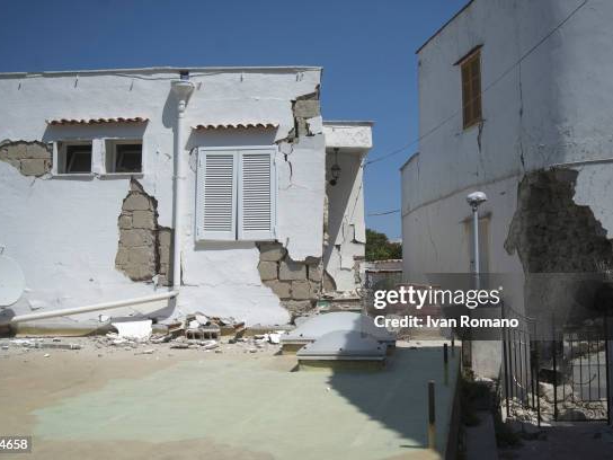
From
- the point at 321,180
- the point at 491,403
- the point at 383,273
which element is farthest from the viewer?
the point at 383,273

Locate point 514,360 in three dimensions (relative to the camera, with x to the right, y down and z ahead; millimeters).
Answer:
(3509, 2198, 9729)

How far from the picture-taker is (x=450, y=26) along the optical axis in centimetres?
1376

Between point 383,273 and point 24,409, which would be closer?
point 24,409

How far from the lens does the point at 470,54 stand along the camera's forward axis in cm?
1269

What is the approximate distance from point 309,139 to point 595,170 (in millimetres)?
5090

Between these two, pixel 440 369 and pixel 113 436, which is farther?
pixel 440 369

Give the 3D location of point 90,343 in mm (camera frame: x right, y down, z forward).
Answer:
(-3318, 1741, 8767)

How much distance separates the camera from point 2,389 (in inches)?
212

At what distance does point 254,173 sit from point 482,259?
18.4 feet

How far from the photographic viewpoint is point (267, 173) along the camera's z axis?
9781 millimetres

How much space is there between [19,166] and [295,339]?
20.0 ft

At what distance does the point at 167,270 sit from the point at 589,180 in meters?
7.56

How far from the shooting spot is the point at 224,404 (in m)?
4.66

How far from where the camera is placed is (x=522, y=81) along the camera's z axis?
11.2 metres

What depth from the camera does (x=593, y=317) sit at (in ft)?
33.3

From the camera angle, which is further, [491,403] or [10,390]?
[491,403]

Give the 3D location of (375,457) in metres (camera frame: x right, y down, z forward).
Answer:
(0.39, 1.27, 3.22)

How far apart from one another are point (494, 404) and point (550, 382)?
2915 millimetres

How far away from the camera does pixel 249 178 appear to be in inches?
386

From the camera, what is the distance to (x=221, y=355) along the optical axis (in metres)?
7.83

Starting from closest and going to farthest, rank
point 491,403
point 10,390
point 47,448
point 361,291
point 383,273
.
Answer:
point 47,448
point 10,390
point 491,403
point 361,291
point 383,273

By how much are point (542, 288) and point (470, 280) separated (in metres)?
1.79
